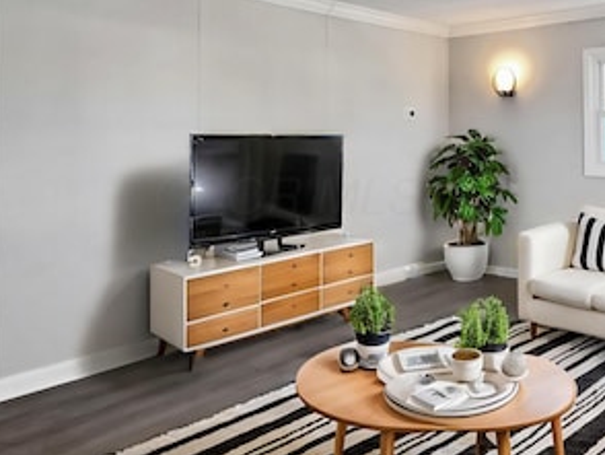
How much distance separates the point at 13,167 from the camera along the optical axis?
134 inches

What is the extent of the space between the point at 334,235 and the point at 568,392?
282 centimetres

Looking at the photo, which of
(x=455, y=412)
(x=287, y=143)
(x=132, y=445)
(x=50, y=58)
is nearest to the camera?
(x=455, y=412)

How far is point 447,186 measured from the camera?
19.8 ft

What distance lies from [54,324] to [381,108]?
3.41 meters

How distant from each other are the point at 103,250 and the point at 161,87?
108 centimetres

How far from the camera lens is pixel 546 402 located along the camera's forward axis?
7.67 ft

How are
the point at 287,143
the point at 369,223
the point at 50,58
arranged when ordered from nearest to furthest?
the point at 50,58 < the point at 287,143 < the point at 369,223

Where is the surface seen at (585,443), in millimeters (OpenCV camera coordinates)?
(1260, 958, 2955)

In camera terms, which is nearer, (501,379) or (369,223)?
(501,379)

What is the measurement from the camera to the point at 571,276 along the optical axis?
4.37 meters

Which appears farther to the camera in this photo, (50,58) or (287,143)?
(287,143)

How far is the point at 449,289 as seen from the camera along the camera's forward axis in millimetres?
5794

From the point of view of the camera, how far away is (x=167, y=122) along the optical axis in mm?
4095

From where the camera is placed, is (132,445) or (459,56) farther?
(459,56)

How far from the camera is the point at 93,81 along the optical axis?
3687 millimetres

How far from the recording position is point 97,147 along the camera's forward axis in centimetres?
375

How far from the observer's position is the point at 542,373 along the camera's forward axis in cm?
262

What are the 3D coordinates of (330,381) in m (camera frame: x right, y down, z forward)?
(0.11, 0.60, 2.57)

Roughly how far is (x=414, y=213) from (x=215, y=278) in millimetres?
2875

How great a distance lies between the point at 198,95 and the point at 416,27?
269 cm

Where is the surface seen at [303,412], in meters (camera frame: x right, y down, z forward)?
(0.00, 0.92, 3.26)

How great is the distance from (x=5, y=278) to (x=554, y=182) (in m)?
4.62
